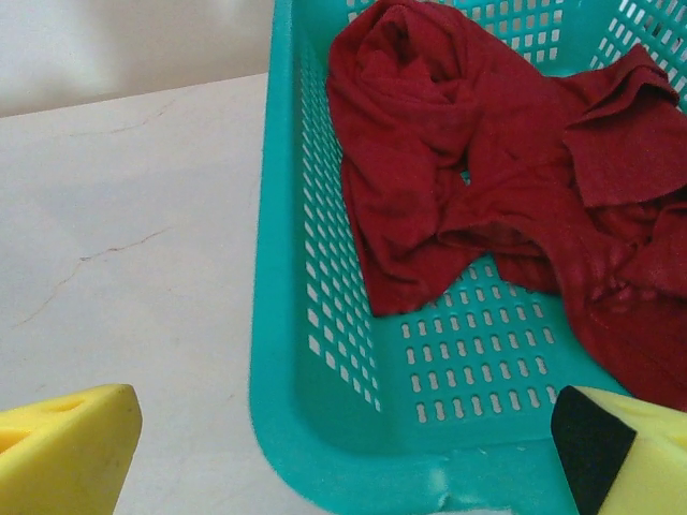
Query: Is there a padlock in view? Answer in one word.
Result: No
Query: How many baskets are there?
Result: Just one basket.
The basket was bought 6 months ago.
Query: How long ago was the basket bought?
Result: 6 months ago.
Query: Is pixel 346,269 farther from the camera than the dark red t-shirt @ 483,182, or is it the other way around?
Result: dark red t-shirt @ 483,182
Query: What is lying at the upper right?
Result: It is a crumpled piece of dark red fabric.
